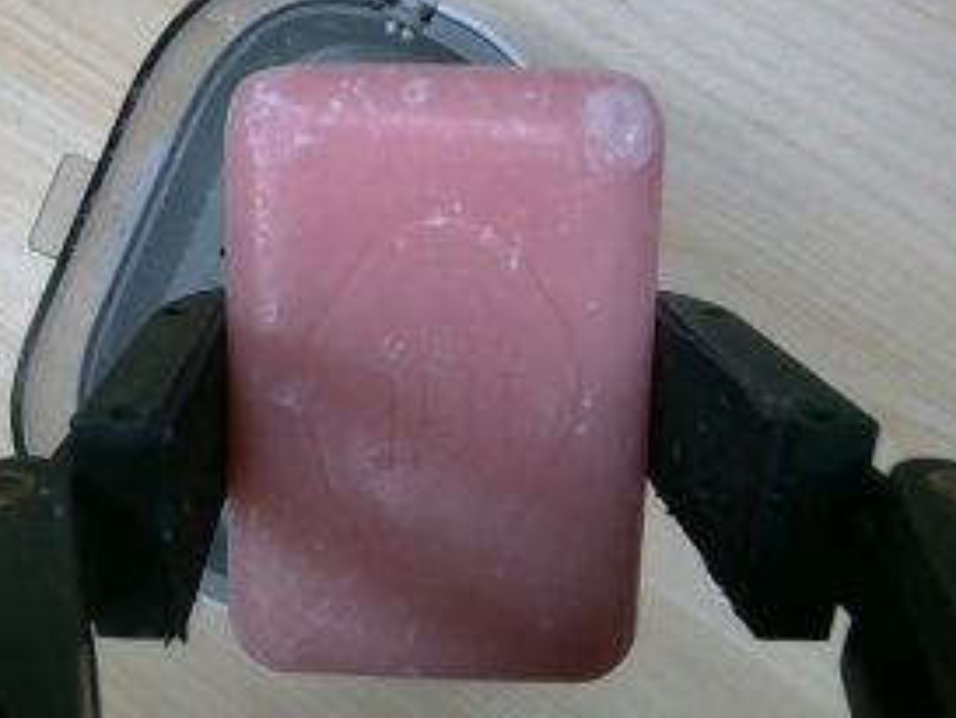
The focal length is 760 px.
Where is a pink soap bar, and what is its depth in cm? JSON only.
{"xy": [446, 187], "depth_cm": 8.5}
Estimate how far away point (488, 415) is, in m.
0.087
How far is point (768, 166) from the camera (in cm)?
18.6
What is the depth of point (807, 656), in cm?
19.1
